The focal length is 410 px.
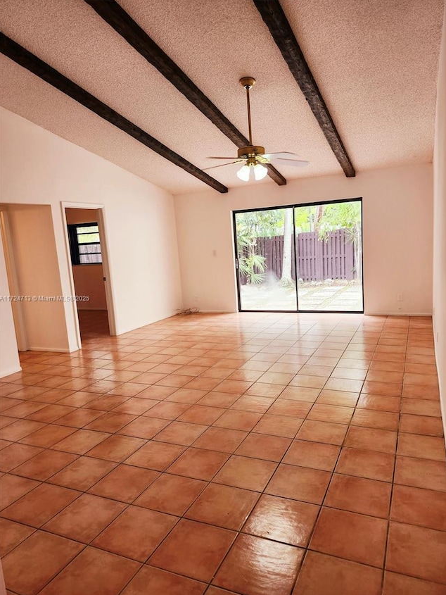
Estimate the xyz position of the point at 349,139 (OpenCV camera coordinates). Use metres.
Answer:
(1.64, -2.05, 5.28)

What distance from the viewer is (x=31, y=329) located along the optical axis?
5.73 m

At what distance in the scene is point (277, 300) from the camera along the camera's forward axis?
24.9 feet

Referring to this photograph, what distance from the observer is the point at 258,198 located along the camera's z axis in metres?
7.32

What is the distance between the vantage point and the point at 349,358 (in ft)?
14.4

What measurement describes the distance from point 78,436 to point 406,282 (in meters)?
5.44

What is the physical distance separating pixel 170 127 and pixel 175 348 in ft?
9.16

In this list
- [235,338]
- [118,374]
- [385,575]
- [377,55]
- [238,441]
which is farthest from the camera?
[235,338]

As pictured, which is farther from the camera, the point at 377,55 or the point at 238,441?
the point at 377,55

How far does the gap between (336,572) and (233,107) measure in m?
4.34

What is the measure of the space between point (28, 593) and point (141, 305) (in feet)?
17.9

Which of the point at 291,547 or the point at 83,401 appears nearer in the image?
the point at 291,547

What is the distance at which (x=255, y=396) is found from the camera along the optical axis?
11.5 ft

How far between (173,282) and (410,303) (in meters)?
4.24

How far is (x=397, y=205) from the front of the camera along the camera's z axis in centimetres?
637

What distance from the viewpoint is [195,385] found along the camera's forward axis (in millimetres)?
3866

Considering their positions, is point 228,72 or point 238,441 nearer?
point 238,441

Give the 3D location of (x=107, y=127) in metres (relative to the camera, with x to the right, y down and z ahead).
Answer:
(-1.44, -2.12, 5.07)

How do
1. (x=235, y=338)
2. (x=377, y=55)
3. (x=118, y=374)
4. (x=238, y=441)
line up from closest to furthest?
1. (x=238, y=441)
2. (x=377, y=55)
3. (x=118, y=374)
4. (x=235, y=338)

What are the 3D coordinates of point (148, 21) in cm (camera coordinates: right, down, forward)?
(-59, -218, 322)

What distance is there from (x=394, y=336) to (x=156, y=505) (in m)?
4.07

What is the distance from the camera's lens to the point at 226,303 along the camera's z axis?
7.87 meters

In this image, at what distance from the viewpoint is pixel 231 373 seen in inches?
164
